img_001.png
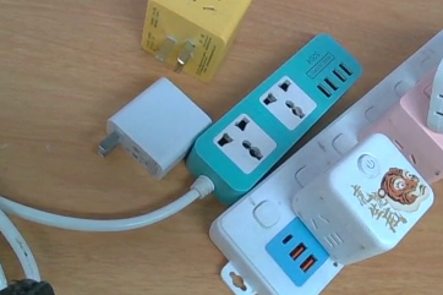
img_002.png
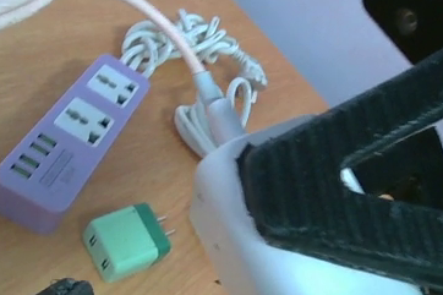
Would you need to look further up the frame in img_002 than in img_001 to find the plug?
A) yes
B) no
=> B
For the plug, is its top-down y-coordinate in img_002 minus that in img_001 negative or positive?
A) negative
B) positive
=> B
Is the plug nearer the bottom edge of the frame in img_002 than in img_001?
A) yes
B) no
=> A
